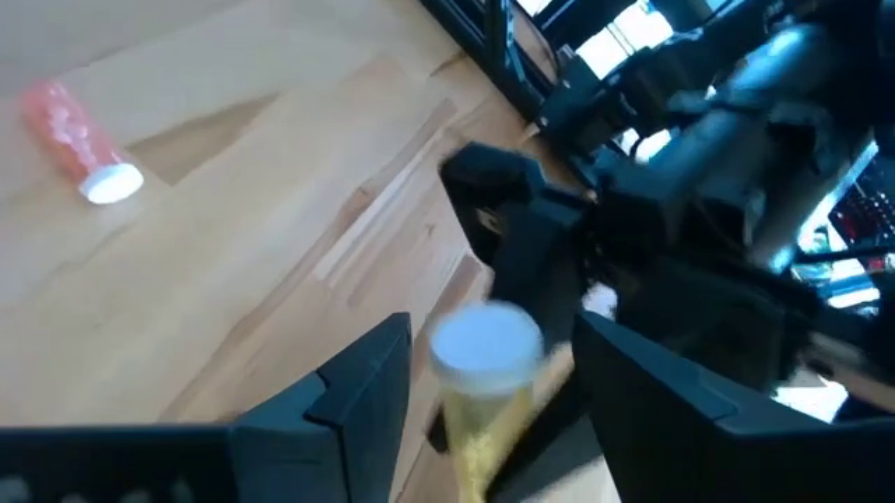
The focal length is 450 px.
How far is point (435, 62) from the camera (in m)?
0.47
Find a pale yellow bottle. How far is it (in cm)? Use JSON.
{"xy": [485, 350], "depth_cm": 10.5}
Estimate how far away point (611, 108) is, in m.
0.49
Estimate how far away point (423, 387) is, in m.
0.32
